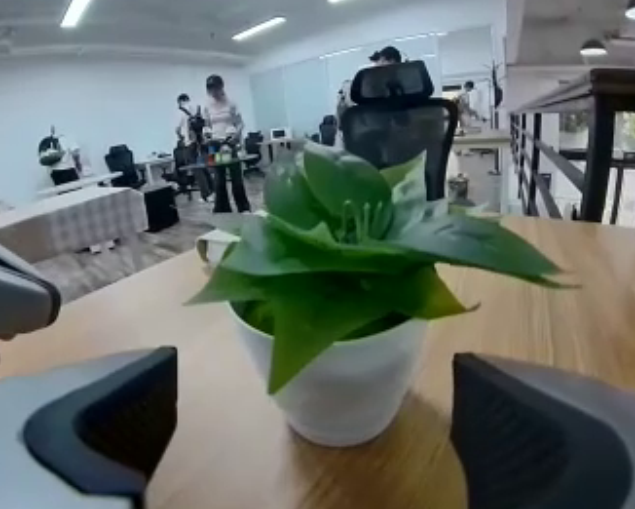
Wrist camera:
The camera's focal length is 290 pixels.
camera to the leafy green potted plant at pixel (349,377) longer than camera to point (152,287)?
no
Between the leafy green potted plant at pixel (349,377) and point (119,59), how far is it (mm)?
6279mm
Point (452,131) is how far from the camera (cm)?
106.0cm
